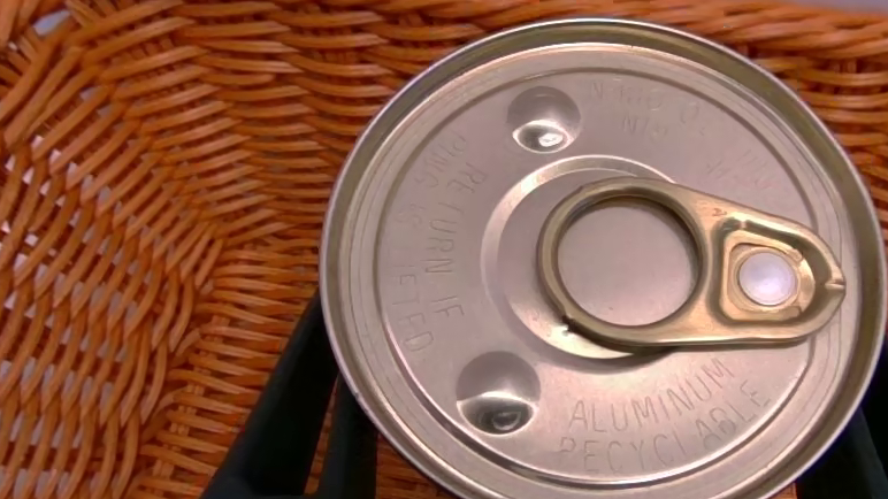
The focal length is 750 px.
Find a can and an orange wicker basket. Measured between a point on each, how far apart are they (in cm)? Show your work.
Can: at (602, 275), depth ~ 9.0 cm
Orange wicker basket: at (39, 301), depth ~ 17.7 cm
Offset in the image plane ~ 12.3 cm
Depth offset = 17.7 - 9.0 = 8.7 cm
Distance = sqrt(offset in the image plane**2 + depth offset**2) = sqrt(12.3**2 + 8.7**2) = 15.1 cm
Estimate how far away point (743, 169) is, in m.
0.096
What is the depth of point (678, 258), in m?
0.091
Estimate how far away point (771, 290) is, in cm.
8.9
